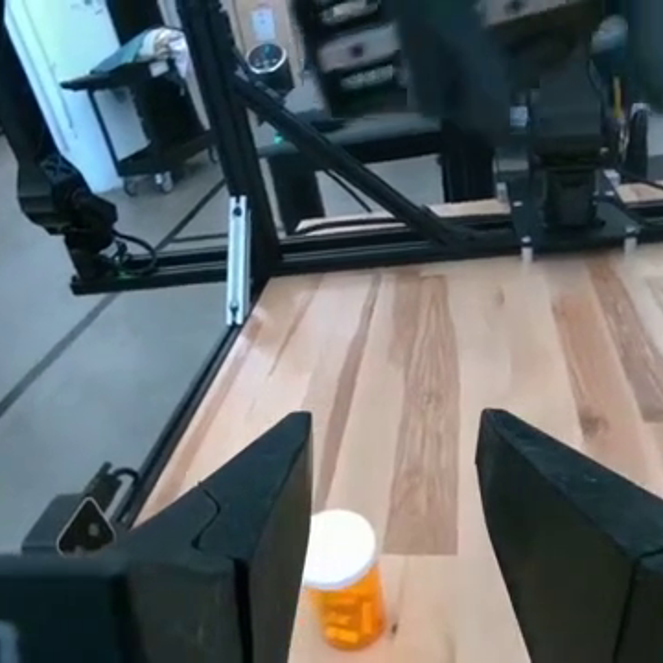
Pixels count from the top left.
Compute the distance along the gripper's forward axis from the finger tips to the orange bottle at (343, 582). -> 13.3 centimeters.
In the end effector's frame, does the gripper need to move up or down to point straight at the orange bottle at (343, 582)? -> Down.
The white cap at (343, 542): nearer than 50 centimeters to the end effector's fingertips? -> Yes.
